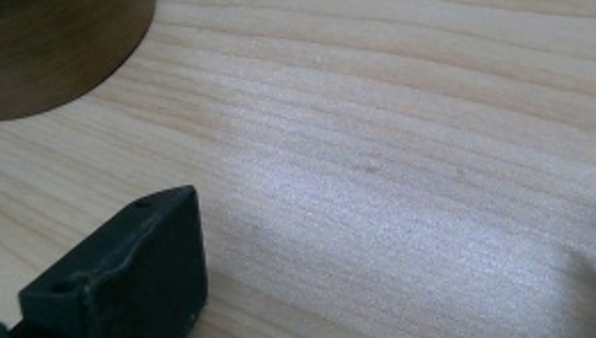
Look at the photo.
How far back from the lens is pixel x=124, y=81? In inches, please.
5.3 in from the camera.
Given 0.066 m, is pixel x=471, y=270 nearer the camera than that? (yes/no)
No
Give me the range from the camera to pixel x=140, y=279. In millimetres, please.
It's about 68 mm away.
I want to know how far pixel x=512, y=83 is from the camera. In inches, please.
It's 4.7 in away.
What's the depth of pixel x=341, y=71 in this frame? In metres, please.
It's roughly 0.127 m from the lens.
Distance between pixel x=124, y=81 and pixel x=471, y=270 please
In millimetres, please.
Just about 96 mm.
